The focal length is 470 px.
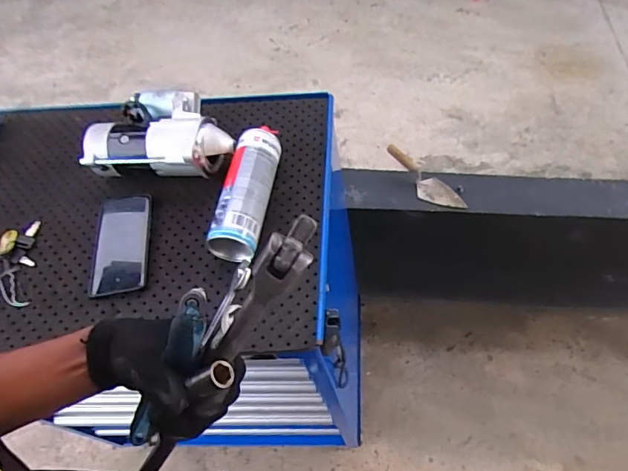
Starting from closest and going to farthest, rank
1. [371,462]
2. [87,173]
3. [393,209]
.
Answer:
1. [87,173]
2. [393,209]
3. [371,462]

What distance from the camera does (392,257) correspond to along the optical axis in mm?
1445

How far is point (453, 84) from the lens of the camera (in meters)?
2.287

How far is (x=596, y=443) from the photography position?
1310mm

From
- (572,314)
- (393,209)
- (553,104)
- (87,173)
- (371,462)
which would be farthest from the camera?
(553,104)

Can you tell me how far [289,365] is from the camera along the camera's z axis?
0.673 meters

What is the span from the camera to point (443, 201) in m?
1.233

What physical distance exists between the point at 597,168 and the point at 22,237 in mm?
2095

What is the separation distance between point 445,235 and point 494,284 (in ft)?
1.103

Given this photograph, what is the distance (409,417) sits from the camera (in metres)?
1.427

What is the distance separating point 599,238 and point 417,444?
794 millimetres

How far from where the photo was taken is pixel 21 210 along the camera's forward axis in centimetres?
78.7

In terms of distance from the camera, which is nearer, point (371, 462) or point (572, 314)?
point (371, 462)

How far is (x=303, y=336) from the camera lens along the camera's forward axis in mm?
603

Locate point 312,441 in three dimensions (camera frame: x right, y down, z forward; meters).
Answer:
(-0.002, 0.518, 1.170)

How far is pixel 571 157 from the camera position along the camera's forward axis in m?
1.985

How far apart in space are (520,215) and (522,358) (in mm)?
565

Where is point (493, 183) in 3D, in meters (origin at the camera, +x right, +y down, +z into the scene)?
(0.476, -0.139, 1.216)

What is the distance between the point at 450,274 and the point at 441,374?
0.323 m

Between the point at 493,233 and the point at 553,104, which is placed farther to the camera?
the point at 553,104

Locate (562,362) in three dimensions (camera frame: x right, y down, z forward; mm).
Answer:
(806, 414, 1456)

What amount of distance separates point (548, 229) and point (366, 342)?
68.8cm
